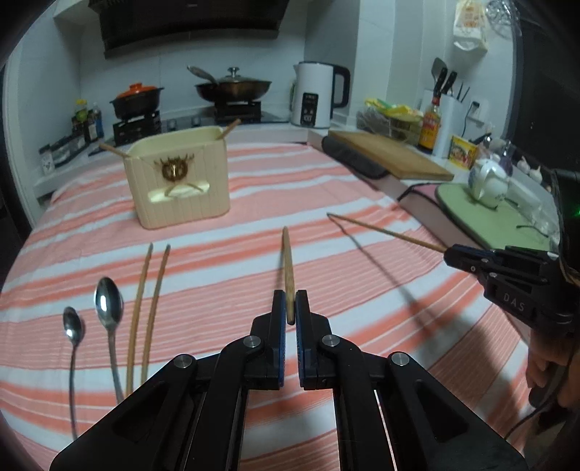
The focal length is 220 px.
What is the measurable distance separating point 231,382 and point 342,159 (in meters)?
0.559

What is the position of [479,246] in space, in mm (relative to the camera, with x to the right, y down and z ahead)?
(278, 11, 236)

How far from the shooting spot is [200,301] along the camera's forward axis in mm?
225

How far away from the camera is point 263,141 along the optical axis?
0.651m

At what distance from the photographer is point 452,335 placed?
19.5 centimetres

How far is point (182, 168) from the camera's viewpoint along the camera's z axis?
0.276m

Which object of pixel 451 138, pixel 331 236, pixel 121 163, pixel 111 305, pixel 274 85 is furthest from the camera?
pixel 274 85

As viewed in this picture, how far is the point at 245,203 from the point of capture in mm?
383

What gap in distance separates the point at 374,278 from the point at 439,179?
1.085ft

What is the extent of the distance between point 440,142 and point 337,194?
0.551m

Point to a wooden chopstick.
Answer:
(286, 268)

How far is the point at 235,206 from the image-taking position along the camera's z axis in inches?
14.68

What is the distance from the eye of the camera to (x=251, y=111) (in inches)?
31.13

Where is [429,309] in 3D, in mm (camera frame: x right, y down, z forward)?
(176, 87, 228)

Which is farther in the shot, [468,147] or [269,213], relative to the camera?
[468,147]

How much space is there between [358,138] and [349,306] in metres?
0.481

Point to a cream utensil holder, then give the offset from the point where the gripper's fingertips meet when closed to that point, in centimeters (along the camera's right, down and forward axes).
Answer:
[179, 180], offset (-15.3, -11.7, 15.5)

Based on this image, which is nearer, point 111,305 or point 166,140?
point 111,305

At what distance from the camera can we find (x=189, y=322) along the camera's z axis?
0.203 meters
